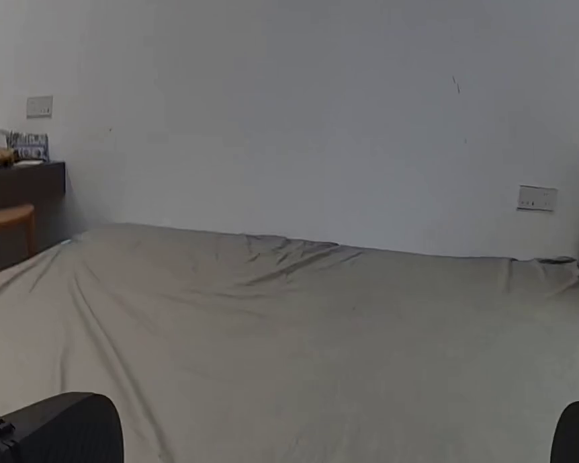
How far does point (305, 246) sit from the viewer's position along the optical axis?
1.392m

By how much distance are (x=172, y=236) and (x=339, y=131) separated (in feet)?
2.408

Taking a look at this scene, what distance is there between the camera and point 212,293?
0.962m

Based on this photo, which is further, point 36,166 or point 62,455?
point 36,166

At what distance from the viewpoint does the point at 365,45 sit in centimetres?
126.0

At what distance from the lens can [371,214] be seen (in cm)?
139.9

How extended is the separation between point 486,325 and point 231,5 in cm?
138.9

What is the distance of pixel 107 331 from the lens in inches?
28.91

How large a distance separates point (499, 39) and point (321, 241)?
1045 millimetres

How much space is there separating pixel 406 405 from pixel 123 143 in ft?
4.690

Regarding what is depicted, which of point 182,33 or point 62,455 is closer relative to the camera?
point 62,455

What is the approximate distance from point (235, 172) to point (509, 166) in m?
1.054

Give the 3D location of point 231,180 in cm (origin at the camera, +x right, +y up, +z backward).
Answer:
(-22.5, 19.3, -145.1)

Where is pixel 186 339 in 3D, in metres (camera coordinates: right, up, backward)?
(-0.211, -0.217, -0.743)

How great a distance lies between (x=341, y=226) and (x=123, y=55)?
1141 mm

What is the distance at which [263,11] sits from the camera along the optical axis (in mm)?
1285

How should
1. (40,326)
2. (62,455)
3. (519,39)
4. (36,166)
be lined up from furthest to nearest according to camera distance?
(36,166) → (519,39) → (40,326) → (62,455)

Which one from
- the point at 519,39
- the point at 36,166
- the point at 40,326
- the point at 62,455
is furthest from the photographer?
the point at 36,166

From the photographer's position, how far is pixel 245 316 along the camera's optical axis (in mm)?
852

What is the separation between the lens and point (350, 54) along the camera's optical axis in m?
1.276

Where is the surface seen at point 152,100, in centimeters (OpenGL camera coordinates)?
(-56.3, 51.4, -142.6)

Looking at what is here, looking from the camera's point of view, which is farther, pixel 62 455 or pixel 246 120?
pixel 246 120

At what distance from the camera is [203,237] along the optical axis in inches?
55.61
